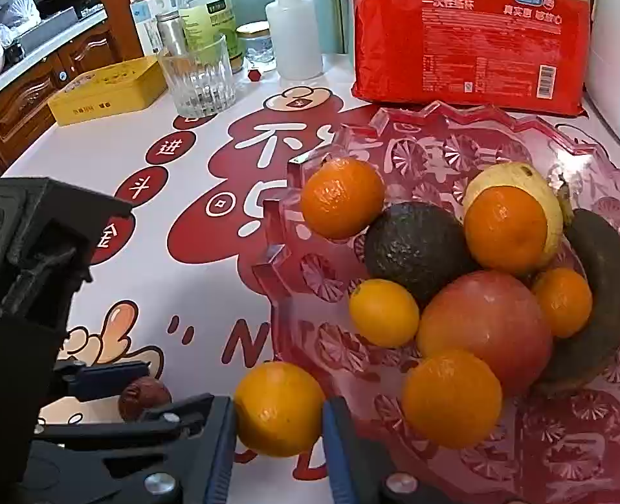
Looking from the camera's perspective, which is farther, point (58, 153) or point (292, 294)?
point (58, 153)

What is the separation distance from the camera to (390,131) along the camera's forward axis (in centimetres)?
26.8

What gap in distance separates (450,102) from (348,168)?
0.274m

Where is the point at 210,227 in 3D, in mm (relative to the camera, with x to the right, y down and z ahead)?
(-79, -20, 306)

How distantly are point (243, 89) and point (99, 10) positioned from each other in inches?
62.05

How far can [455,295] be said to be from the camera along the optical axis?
17.7 centimetres

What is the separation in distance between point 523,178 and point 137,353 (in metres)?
0.268

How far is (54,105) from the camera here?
0.495m

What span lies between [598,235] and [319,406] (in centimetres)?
21.5

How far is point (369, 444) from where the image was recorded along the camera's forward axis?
0.094 meters

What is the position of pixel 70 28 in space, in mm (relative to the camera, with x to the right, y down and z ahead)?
(-952, -975, 1233)

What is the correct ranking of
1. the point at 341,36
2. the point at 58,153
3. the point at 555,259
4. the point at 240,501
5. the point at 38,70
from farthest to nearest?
the point at 38,70, the point at 341,36, the point at 58,153, the point at 555,259, the point at 240,501

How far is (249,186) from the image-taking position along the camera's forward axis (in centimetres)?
33.7

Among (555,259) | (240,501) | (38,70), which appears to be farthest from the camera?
(38,70)

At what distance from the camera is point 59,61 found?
1.209 meters

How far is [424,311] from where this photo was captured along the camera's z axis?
0.613ft

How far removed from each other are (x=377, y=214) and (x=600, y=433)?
0.530ft

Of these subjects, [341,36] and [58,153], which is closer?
[58,153]

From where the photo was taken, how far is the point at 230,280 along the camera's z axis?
0.880 feet

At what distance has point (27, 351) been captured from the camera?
0.074 m

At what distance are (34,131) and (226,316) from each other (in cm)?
142.1

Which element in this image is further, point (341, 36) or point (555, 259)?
point (341, 36)

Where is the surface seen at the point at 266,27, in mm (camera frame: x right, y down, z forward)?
(-52, -308, 475)
